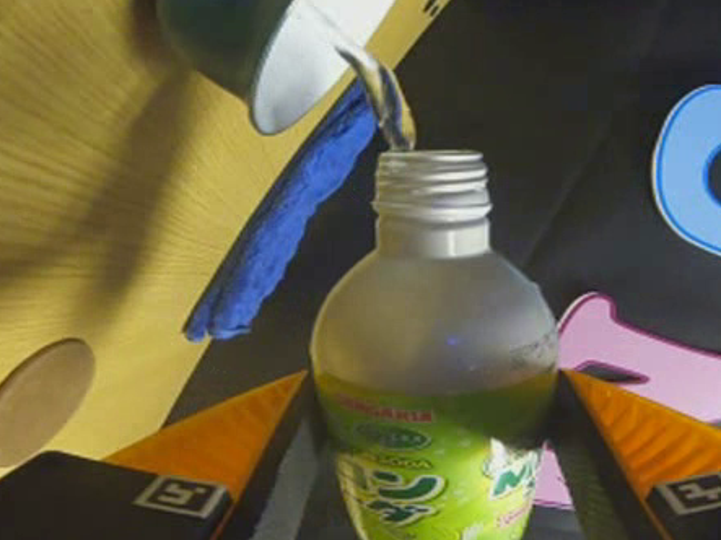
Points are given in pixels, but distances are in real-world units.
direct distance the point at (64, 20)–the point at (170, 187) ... 14.3 centimeters
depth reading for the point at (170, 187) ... 23.0 centimeters
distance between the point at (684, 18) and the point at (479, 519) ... 71.5 centimeters
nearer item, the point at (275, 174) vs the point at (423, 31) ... the point at (275, 174)
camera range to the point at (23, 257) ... 13.5 centimeters
